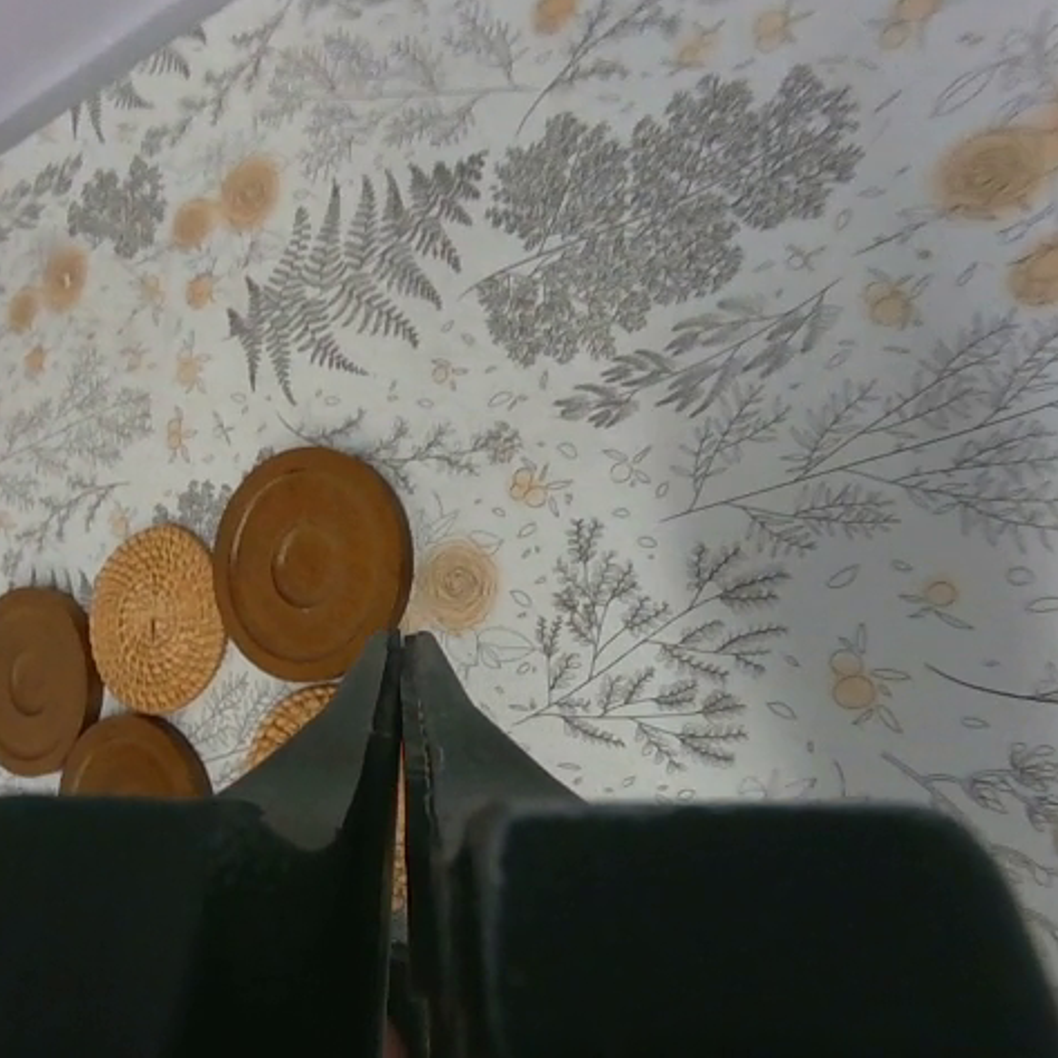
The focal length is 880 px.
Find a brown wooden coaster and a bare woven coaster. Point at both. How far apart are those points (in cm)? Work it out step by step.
Brown wooden coaster: at (128, 752), depth ≈ 45.8 cm
Bare woven coaster: at (159, 638), depth ≈ 45.7 cm
Gap in the image plane ≈ 6.2 cm
Depth gap = 45.8 - 45.7 = 0.1 cm
Total distance = sqrt(gap in the image plane^2 + depth gap^2) = sqrt(6.2^2 + 0.1^2) = 6.2 cm
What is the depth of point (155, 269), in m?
0.487
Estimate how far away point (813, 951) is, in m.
0.030
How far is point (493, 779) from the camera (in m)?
0.082
